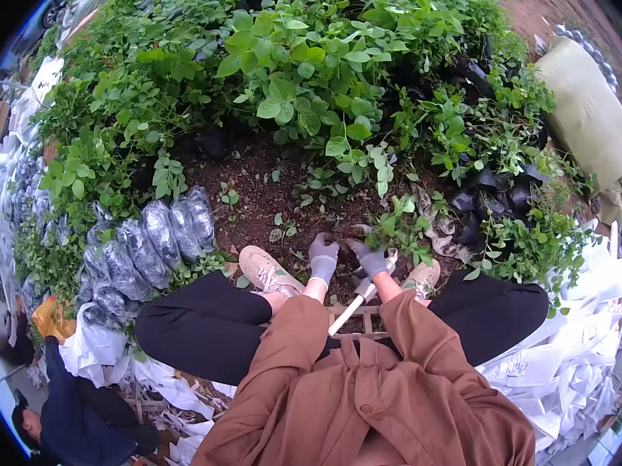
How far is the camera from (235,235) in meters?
0.689

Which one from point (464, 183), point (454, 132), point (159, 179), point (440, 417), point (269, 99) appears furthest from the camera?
point (464, 183)

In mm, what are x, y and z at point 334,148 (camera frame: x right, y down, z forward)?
(42, -159, 427)

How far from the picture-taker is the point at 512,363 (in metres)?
0.536

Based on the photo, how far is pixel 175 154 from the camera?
2.184ft

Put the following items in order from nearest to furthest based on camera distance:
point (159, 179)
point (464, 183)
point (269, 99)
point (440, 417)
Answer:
1. point (440, 417)
2. point (269, 99)
3. point (159, 179)
4. point (464, 183)

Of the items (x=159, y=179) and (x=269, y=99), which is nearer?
(x=269, y=99)

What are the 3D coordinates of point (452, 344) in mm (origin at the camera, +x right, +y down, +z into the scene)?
(252, 200, 338)

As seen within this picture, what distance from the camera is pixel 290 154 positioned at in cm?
69.1

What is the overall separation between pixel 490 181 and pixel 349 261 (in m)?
0.495

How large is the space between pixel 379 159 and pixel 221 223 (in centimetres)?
48.1

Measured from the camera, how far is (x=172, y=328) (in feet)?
1.095

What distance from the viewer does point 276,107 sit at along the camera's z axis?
0.355m

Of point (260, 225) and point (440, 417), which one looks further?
point (260, 225)

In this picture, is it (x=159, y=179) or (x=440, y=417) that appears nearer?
(x=440, y=417)

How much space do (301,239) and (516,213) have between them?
686mm

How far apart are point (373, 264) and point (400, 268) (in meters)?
0.224

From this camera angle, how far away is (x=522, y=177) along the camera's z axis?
0.505 meters

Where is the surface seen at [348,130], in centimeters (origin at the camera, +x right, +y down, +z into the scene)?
(7.0, -19.5, 41.9)

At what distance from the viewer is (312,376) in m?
0.277

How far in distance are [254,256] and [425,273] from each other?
1.638 ft

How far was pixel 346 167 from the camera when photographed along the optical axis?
56.4 centimetres

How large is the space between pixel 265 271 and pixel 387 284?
32.4cm
